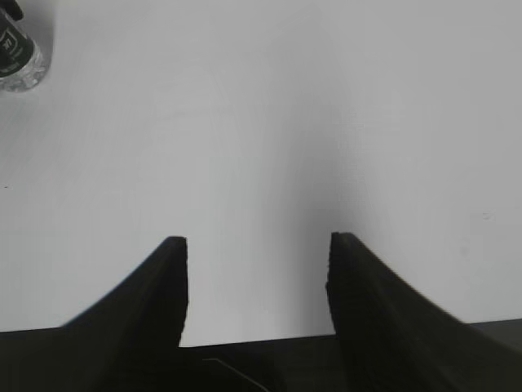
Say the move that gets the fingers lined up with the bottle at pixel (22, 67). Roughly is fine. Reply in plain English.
Pointing the fingers straight at the bottle at pixel (22, 67) calls for a shift of 21 cm left and 1 cm up.
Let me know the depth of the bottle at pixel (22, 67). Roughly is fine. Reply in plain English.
The camera is separated from the bottle at pixel (22, 67) by 38 cm.
